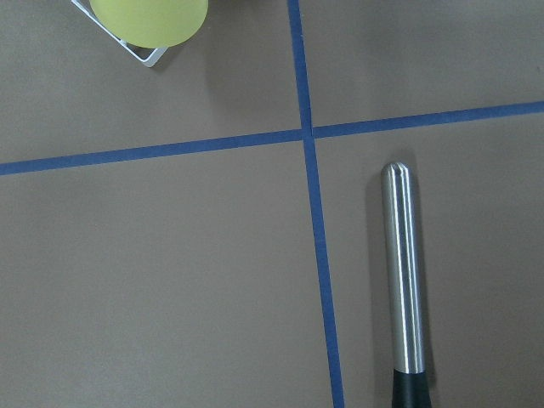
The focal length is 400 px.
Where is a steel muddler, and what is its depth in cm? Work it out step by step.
Location: (402, 271)
Edges: (389, 286), (420, 284)
Apparent span = √((420 - 389)² + (286 - 284)²) = 31 px
True span ≈ 2.5 cm
Distance from the camera = focal length · true span / apparent span = 400 · 2.5 / 31 = 32.3 cm
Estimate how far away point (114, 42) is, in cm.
33.9
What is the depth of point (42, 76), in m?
0.340
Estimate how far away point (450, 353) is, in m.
0.347
